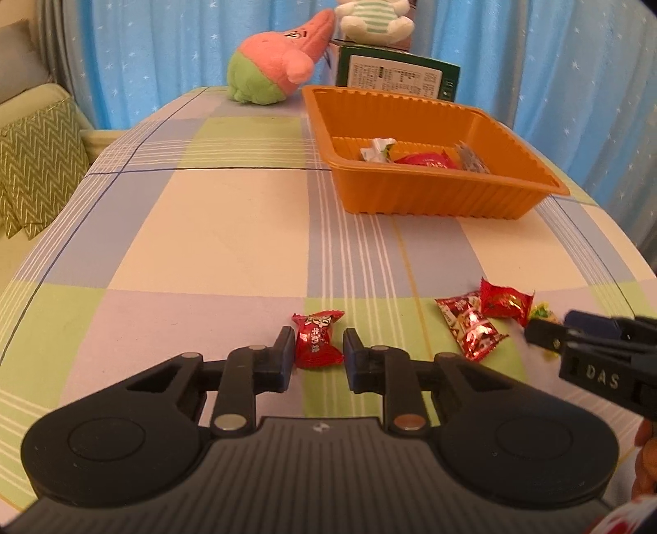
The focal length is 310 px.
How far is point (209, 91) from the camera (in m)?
0.563
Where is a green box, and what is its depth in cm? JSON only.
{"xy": [396, 74], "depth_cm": 40.2}
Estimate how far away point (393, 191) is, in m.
0.243
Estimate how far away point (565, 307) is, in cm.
20.8
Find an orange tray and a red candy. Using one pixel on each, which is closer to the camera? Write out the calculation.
Orange tray: at (410, 197), depth ≈ 25.1 cm
Red candy: at (317, 338), depth ≈ 15.5 cm
Depths: 15.5 < 25.1
Closer: red candy
